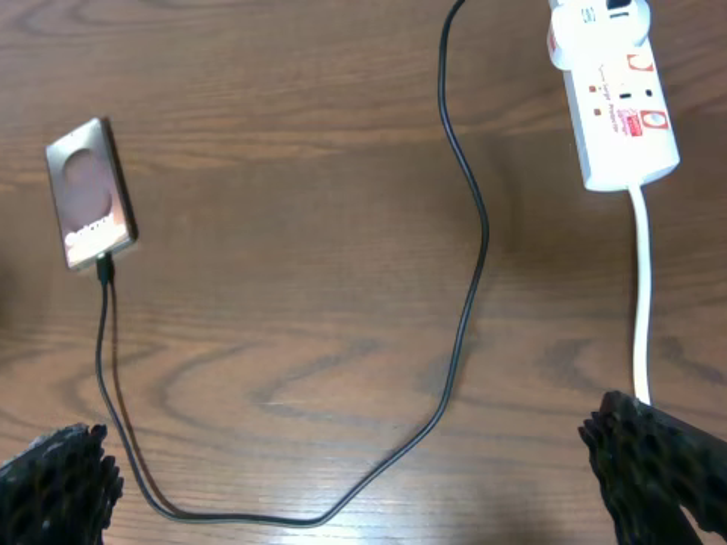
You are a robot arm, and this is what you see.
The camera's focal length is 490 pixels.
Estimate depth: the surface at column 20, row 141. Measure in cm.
54.0cm.
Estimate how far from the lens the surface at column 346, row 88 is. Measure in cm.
48.3cm.
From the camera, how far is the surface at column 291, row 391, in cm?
40.3cm.
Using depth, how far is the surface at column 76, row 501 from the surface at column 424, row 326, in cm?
33.4cm.
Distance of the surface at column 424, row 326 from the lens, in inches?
15.8in.
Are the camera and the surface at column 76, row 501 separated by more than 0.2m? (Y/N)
N.
